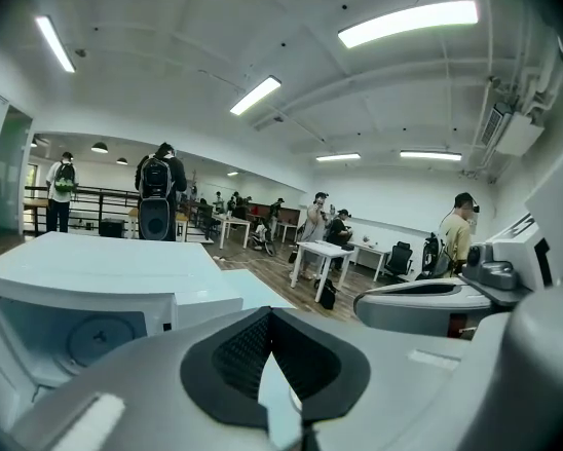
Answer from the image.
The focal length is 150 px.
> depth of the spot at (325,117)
about 9.7 ft
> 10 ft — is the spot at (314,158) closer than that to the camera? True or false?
false
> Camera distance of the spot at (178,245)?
about 1.2 ft
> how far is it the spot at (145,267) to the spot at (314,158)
about 19.3 ft
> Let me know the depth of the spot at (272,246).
about 13.7 ft
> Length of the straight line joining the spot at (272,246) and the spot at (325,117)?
about 11.1 ft
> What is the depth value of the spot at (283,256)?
about 13.0 ft
